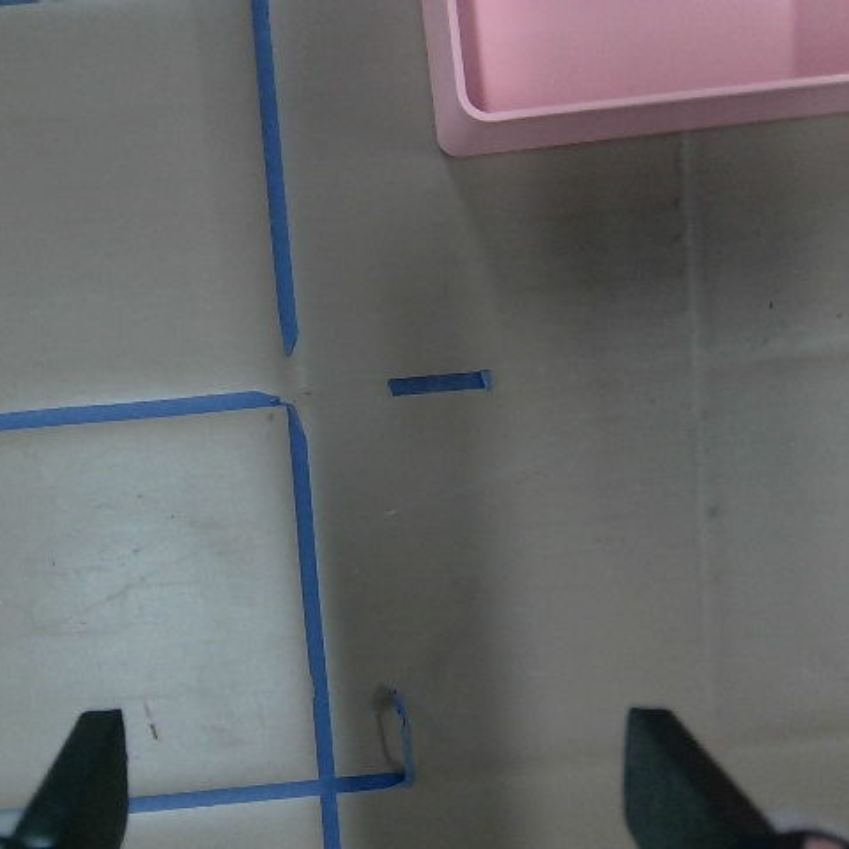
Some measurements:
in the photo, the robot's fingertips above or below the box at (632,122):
Below.
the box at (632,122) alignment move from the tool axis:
149mm right / 185mm up.
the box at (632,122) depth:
419mm.
